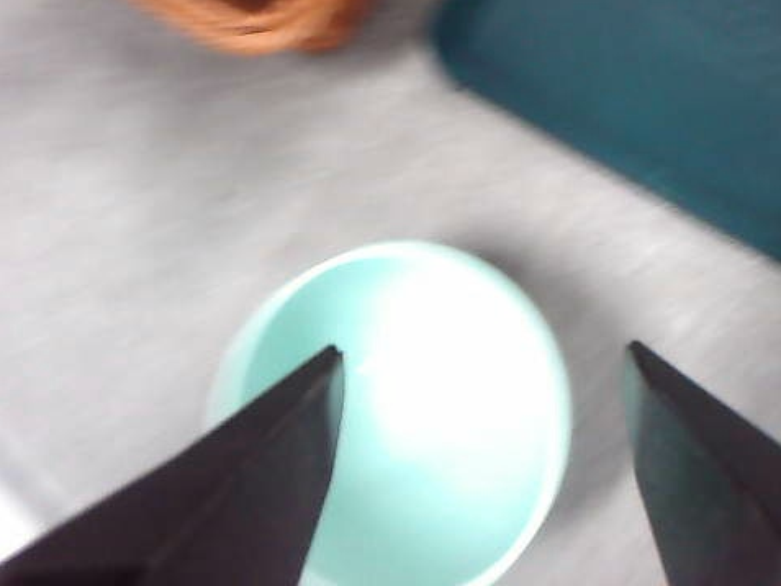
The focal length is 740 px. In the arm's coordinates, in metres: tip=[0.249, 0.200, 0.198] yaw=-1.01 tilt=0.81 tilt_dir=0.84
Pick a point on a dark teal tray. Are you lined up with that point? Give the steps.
Dark teal tray: pixel (760, 38)
Where the gripper would land if lowered straight down: (603, 446)
Offset right in the image ≈ 0.074 m
Offset up in the image ≈ 0.161 m
Image right, in the arm's axes = (cos(yaw), sin(yaw)) = (cos(-1.01), sin(-1.01)) = (0.532, -0.847)
Image up, in the arm's axes = (-sin(yaw), cos(yaw)) = (0.847, 0.532)
Move = offset right × image right + offset up × image up = 0.074 × (0.532, -0.847) + 0.161 × (0.847, 0.532) = (0.176, 0.023) m
New position = tip + move = (0.249, 0.200) + (0.176, 0.023) = (0.425, 0.223) m
Distance to move = √(0.176² + 0.023²) = 0.177 m
Lined up (within 0.02 m)? 0.177 ≥ 0.02, so no
